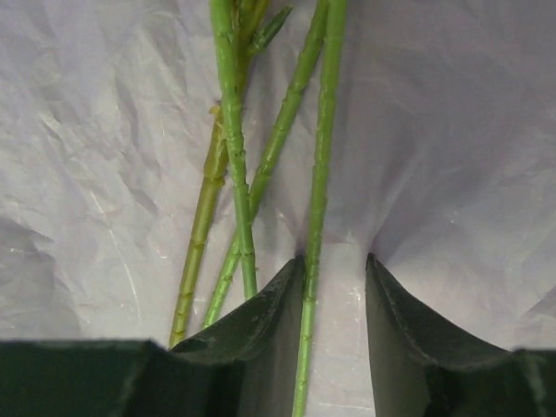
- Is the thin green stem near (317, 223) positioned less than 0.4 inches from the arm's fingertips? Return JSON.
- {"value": false}
